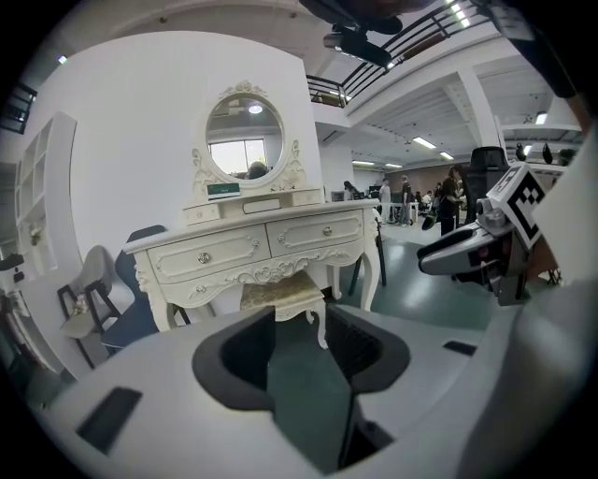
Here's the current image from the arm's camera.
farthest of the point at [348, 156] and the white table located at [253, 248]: the point at [348, 156]
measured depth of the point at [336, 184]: 272.1 centimetres
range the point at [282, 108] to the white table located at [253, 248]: 68.6 centimetres
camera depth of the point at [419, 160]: 306.9 centimetres
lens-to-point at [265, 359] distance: 7.9 centimetres
